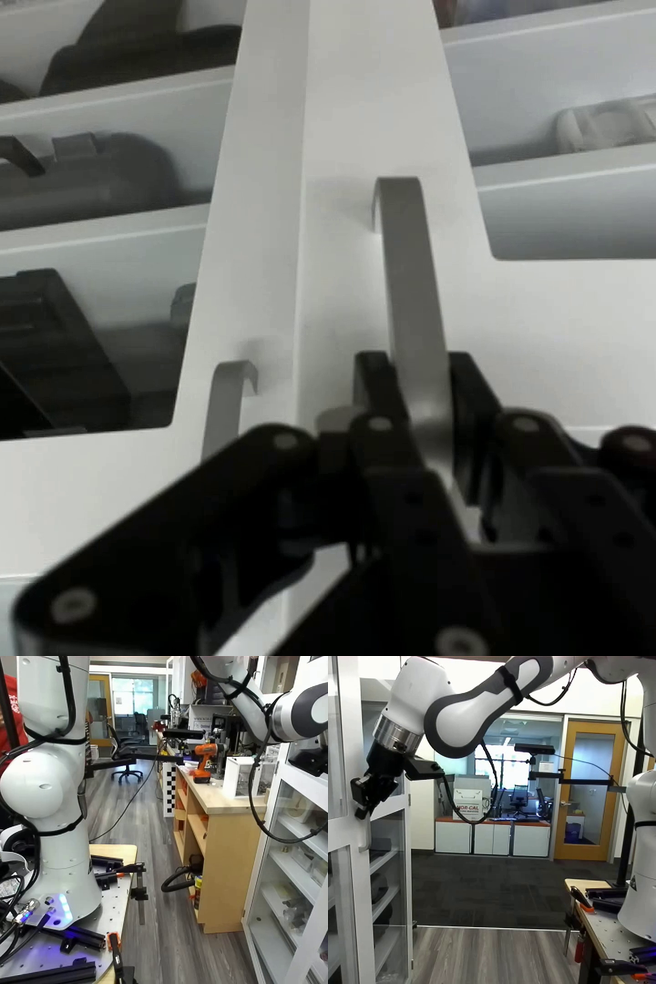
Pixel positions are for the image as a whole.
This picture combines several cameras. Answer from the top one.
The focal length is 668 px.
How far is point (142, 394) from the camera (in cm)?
63.0
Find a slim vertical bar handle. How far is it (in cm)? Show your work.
Position in the image: (412, 282)
Edge pixels: (389, 336), (442, 327)
Apparent size = √((442 - 389)² + (336 - 327)²) = 54 px
Actual size ≈ 1.3 cm
Distance from the camera = focal length × actual size / apparent size = 668 × 1.3 / 54 = 16.1 cm
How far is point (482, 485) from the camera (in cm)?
13.7
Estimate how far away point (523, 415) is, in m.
0.130
